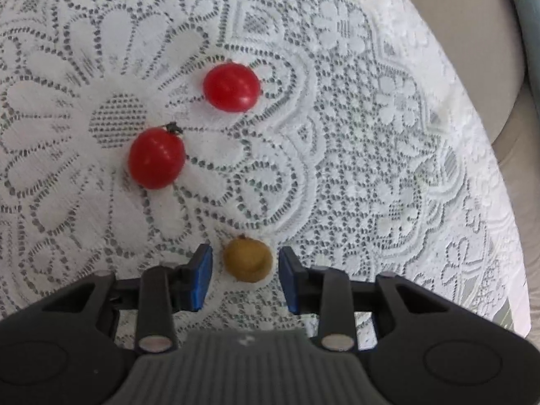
The camera depth at the small yellow-brown fruit is 172 millimeters.
The span of the small yellow-brown fruit from edge to edge is 31 millimeters.
The image puts the cloth at a depth of 166 millimeters.
